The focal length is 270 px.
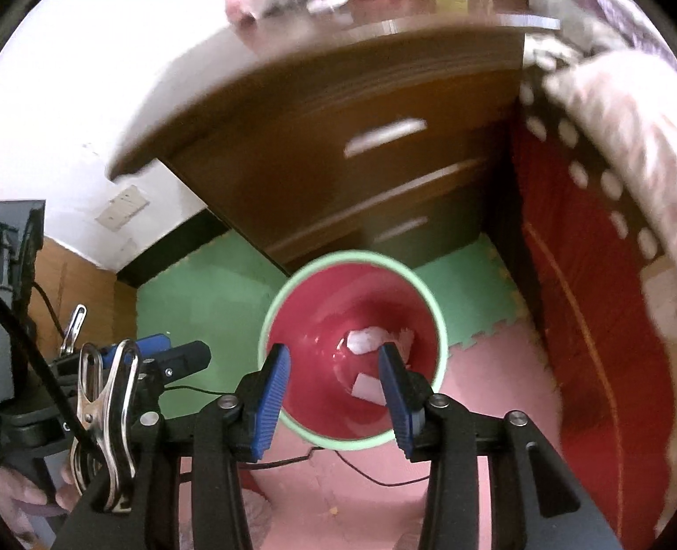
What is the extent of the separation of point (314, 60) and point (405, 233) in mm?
333

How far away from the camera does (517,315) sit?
0.49 metres

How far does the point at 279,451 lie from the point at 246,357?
0.25 m

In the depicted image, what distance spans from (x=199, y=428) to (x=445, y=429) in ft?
0.23

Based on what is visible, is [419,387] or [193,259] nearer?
[419,387]

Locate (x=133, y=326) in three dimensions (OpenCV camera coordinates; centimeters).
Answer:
(-73.7, 18.0, 76.3)

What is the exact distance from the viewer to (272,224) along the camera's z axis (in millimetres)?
336

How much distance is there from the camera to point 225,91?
16.1 cm

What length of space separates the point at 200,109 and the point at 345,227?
0.26m

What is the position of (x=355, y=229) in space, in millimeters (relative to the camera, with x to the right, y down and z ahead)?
(25, -68, 402)

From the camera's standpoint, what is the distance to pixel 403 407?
0.07 m

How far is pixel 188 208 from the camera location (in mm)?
625

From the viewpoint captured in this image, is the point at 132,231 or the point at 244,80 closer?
the point at 244,80

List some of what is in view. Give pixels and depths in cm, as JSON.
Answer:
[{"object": "paper scraps", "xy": [364, 340], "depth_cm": 49.7}]

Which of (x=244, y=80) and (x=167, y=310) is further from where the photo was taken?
(x=167, y=310)

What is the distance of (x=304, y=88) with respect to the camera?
18.2cm

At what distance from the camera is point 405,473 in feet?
1.55

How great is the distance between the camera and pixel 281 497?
0.51 metres
